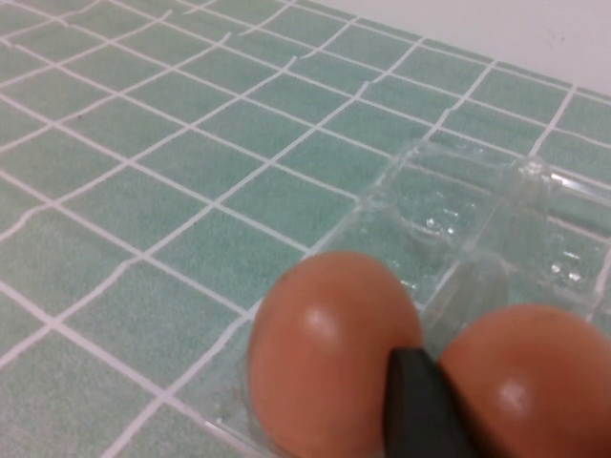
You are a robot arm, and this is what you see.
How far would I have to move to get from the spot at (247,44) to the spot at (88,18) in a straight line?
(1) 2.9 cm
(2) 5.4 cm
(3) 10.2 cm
(3) 10.2 cm
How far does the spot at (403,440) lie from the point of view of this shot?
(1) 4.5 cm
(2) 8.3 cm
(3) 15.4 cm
(2) 8.3 cm
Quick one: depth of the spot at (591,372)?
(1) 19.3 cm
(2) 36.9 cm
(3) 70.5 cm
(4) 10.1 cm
(4) 10.1 cm
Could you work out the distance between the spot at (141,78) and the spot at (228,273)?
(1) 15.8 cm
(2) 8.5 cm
(1) 15.8 cm
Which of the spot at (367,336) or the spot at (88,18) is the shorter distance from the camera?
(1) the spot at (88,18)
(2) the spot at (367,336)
(2) the spot at (367,336)
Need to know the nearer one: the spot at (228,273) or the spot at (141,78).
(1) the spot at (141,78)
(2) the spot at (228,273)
(2) the spot at (228,273)
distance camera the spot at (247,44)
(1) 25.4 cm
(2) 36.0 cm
(2) 36.0 cm
